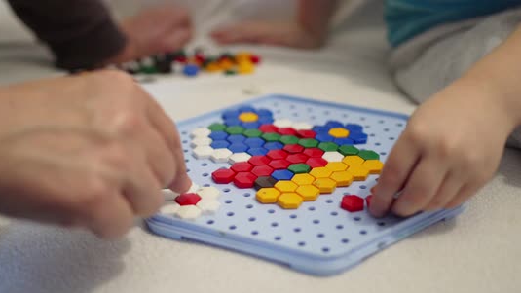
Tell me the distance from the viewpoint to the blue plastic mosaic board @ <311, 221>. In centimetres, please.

52.3 centimetres.

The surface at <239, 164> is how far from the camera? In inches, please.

The camera is 23.1 inches from the surface at <239, 164>.

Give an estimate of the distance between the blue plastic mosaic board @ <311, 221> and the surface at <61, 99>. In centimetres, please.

Looks like 17.6 centimetres.

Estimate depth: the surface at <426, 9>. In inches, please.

I'd say 30.5 inches.

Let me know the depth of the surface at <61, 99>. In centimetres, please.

It's roughly 46.4 centimetres from the lens.

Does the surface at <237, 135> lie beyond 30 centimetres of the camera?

Yes.

